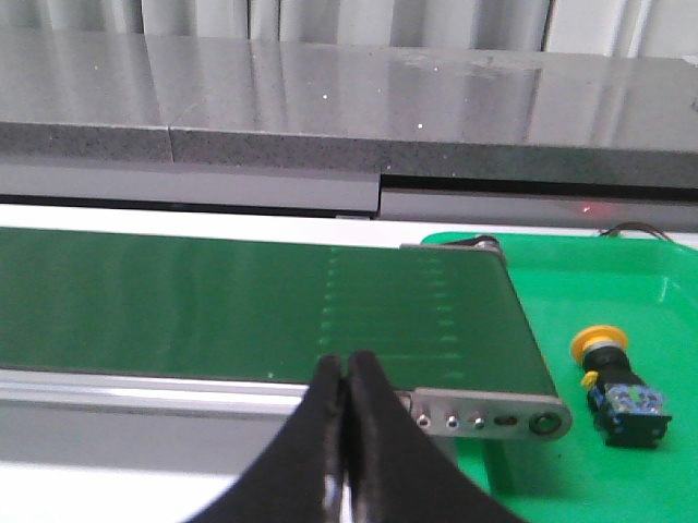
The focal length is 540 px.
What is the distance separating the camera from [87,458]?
31.2 centimetres

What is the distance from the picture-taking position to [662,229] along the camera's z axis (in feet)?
1.971

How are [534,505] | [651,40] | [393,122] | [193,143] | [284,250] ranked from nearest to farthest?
[534,505] < [284,250] < [193,143] < [393,122] < [651,40]

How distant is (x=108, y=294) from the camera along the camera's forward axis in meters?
0.340

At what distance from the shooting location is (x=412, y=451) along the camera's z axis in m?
0.075

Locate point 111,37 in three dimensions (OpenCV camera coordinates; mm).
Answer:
(-459, -416, 1065)

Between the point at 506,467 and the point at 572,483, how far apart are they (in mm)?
36

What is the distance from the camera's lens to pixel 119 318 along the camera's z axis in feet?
1.048

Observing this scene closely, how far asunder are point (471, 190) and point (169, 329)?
39.3 centimetres

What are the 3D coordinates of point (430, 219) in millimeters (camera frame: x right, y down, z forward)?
(97, -34, 613)

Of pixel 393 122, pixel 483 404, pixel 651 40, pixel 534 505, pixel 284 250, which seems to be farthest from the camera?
pixel 651 40

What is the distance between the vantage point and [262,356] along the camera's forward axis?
29.6cm

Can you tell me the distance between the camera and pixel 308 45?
1083 mm

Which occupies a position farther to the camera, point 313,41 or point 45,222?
point 313,41

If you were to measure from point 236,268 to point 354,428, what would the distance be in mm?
296

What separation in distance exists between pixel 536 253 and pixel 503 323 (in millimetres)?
202

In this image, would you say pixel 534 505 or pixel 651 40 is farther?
pixel 651 40

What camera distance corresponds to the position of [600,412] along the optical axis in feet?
1.120

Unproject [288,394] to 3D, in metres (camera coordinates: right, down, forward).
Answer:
(-0.030, 0.076, 0.279)

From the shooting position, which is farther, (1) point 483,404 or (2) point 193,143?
(2) point 193,143

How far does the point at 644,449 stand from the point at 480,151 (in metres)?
0.320

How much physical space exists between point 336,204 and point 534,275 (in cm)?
22.5

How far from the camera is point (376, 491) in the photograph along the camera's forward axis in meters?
0.066
